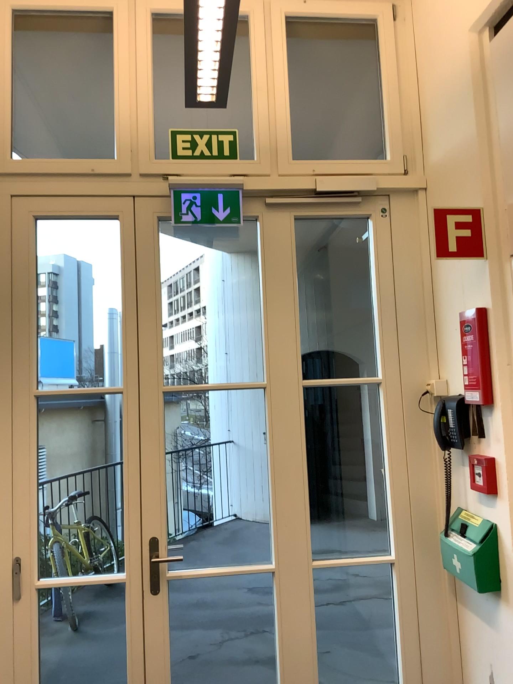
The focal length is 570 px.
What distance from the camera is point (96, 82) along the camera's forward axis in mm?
3355

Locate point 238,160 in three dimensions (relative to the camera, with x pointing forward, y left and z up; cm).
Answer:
(257, 8, 78)

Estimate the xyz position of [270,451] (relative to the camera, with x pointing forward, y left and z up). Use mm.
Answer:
(2498, -64, -513)

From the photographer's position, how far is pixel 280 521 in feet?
8.11

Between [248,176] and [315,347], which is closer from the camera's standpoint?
[248,176]

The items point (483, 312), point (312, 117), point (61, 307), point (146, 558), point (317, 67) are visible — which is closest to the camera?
point (483, 312)

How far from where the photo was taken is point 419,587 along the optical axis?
2482mm

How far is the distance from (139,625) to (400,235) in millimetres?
2039

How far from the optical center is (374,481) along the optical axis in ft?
13.9

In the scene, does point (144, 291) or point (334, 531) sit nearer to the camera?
point (144, 291)

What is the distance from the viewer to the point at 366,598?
14.4ft

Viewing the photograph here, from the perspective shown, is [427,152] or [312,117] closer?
[427,152]

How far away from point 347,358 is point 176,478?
178cm

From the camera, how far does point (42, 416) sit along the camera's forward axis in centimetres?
401

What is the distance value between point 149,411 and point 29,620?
3.13 ft

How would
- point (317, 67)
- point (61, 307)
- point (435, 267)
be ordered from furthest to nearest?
point (61, 307) > point (317, 67) > point (435, 267)

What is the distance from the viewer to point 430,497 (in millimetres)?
2516

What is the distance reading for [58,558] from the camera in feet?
12.1

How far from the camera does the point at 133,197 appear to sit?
2541mm

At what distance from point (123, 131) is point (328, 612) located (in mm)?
3585

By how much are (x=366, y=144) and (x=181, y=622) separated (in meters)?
3.63

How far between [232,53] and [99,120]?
1524 millimetres

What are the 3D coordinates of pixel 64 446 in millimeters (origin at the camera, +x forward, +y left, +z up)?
(4070, 1365, -797)
